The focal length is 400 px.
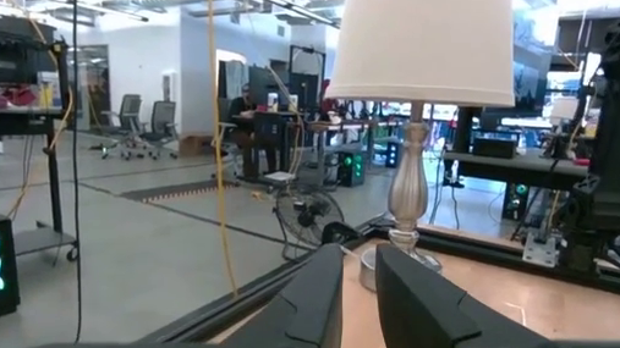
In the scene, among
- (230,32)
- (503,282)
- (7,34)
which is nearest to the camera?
(503,282)

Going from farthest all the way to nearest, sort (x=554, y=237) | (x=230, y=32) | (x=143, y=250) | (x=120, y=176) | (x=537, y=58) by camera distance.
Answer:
1. (x=230, y=32)
2. (x=120, y=176)
3. (x=143, y=250)
4. (x=537, y=58)
5. (x=554, y=237)

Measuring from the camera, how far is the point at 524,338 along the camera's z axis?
2.20 inches

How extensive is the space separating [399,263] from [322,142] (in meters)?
4.698

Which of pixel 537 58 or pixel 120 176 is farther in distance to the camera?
pixel 120 176

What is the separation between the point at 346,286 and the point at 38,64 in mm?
2433

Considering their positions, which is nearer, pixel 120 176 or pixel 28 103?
pixel 28 103

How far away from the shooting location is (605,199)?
1.992 feet

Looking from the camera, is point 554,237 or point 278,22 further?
point 278,22

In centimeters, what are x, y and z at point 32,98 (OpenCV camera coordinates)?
(-157.8, -43.0, 227.9)

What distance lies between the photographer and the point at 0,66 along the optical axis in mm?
2116

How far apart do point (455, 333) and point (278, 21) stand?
20.983 ft

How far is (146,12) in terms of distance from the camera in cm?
602.0

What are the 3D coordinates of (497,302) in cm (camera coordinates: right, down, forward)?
(27.2, 18.7, 56.1)

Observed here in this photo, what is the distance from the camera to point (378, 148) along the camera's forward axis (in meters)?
5.928

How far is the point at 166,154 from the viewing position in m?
6.331

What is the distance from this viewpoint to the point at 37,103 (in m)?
2.303

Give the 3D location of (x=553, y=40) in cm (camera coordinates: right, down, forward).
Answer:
(92.3, -50.5, 149.2)

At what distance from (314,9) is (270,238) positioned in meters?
4.032

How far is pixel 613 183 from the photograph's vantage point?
23.90 inches

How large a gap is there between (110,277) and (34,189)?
7.032ft

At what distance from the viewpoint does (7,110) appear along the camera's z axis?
85.70 inches

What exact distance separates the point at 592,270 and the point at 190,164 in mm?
5731
